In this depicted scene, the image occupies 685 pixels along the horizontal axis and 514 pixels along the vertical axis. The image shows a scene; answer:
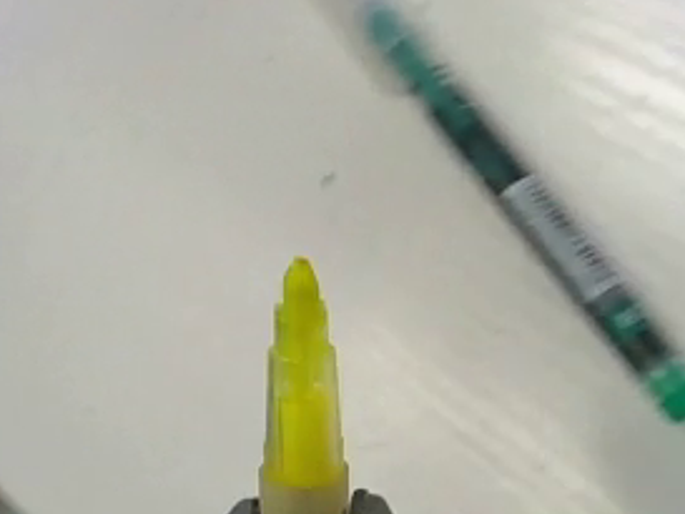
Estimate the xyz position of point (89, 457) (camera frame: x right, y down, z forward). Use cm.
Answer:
(-7.2, 5.7, 27.8)

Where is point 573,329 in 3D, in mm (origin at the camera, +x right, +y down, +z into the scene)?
(48, 15, 206)

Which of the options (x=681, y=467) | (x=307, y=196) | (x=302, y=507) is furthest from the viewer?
(x=307, y=196)

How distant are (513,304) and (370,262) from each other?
0.038 m

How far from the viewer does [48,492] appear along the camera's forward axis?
285 millimetres

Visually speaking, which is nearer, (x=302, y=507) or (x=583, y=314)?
(x=302, y=507)

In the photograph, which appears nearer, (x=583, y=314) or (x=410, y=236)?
(x=583, y=314)

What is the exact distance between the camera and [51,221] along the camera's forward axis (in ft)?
0.966

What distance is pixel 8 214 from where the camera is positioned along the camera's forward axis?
0.304 m

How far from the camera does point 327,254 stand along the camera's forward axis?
0.242 m

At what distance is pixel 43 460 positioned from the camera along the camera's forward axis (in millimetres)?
288

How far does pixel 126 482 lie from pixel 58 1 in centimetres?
14.1

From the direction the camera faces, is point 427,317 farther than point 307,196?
No

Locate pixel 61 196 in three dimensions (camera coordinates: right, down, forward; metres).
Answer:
(-0.082, -0.017, 0.293)

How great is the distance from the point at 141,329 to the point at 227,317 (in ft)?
0.098

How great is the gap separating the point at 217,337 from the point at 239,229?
2.8 centimetres

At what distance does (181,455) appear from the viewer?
0.852ft

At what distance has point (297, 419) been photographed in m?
0.126

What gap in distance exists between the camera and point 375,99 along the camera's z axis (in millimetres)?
238

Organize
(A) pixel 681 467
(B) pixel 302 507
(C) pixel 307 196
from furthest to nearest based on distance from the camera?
(C) pixel 307 196
(A) pixel 681 467
(B) pixel 302 507

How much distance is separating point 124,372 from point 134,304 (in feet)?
0.062

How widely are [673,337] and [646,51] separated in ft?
0.190

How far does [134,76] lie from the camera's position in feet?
0.922
